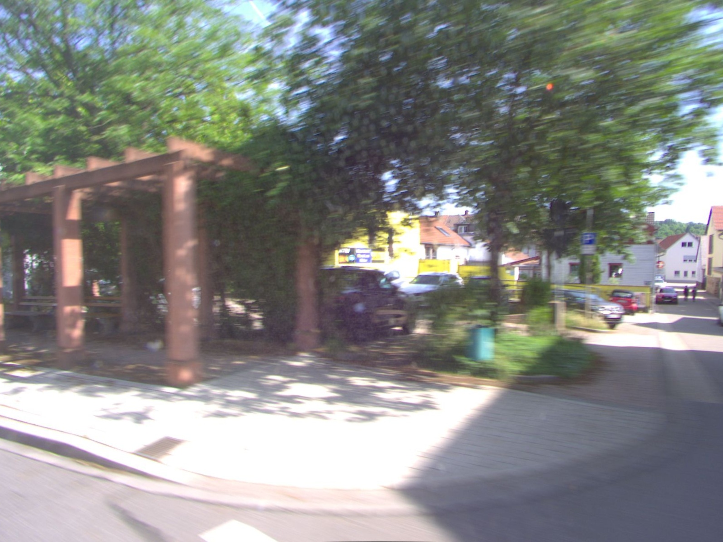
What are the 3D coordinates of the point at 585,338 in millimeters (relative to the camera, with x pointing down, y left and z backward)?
(2055, -7113, -13797)

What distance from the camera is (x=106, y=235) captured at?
12.5m

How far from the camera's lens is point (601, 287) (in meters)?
31.9

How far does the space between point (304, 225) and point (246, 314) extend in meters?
2.37

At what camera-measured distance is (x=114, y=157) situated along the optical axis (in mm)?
6376

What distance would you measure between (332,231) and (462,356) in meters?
2.92

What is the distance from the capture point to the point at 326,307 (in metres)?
10.0

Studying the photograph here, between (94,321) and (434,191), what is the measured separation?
902 cm

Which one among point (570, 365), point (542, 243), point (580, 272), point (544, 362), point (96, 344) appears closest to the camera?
point (544, 362)

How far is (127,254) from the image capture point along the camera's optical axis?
1032 cm

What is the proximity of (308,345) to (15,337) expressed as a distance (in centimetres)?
758

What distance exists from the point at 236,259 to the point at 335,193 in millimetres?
2278

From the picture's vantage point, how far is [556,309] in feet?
59.3

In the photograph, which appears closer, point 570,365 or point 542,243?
point 570,365

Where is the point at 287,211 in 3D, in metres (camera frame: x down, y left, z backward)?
(-0.91, 1.18, -7.20)

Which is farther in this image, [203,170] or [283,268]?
[283,268]

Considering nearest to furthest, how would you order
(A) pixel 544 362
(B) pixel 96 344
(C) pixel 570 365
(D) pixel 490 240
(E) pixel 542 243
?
(A) pixel 544 362, (C) pixel 570 365, (B) pixel 96 344, (E) pixel 542 243, (D) pixel 490 240

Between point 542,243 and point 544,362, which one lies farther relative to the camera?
point 542,243

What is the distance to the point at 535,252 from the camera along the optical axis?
10.2 metres

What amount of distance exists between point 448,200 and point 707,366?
20.9 feet

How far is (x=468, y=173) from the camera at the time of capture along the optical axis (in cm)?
756

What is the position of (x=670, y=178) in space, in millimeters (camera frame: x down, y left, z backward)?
(-1766, -6153, -8645)

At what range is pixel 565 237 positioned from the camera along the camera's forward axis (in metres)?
16.0
